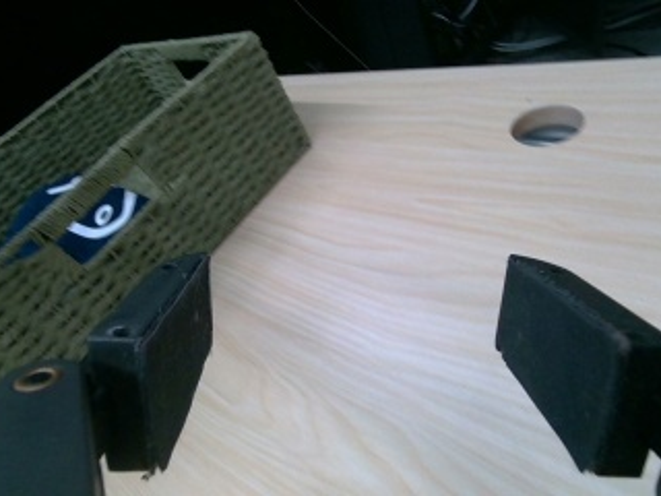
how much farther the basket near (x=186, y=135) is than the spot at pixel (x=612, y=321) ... 0.281 m
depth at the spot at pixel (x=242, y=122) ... 0.386 m
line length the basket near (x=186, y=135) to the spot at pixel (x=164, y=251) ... 0.094 m
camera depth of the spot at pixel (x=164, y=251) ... 0.357 m
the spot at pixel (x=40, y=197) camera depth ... 0.465 m
